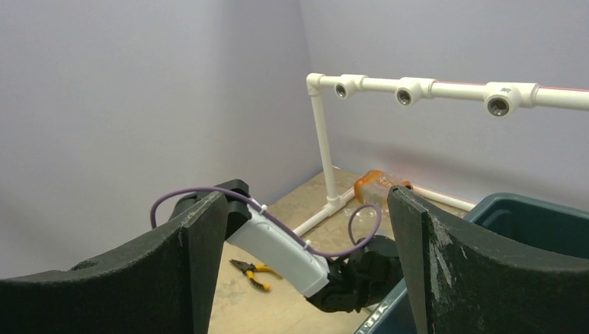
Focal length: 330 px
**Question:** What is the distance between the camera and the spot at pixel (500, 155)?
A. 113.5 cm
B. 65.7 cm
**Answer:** B

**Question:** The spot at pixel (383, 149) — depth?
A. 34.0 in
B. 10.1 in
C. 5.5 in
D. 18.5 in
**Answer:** A

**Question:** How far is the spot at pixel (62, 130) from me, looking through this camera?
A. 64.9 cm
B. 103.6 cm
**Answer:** A

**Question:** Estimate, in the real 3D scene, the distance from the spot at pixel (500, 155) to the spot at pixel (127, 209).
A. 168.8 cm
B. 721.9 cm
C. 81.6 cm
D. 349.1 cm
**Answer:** C

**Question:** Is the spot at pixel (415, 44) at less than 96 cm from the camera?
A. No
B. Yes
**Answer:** B

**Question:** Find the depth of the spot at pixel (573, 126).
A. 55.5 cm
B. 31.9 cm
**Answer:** A

